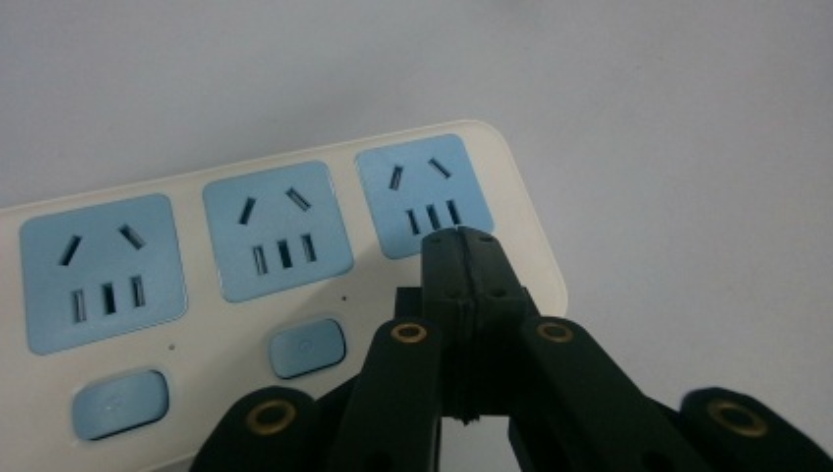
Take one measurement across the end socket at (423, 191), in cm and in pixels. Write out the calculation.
Real size ≈ 3.2 cm
Edge pixels: (372, 208), (473, 176)
Apparent size = √((473 − 372)² + (208 − 176)²) = 106 px
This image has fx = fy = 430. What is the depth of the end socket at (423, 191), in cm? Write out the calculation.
Distance = focal length × real size / apparent size = 430 × 3.2 / 106 = 13.0 cm
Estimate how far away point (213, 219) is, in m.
0.112
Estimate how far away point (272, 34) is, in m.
0.169
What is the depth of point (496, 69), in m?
0.182
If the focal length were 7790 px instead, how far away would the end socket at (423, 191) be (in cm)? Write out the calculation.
Distance = focal length × real size / apparent size = 7790 × 3.2 / 106 = 235.2 cm
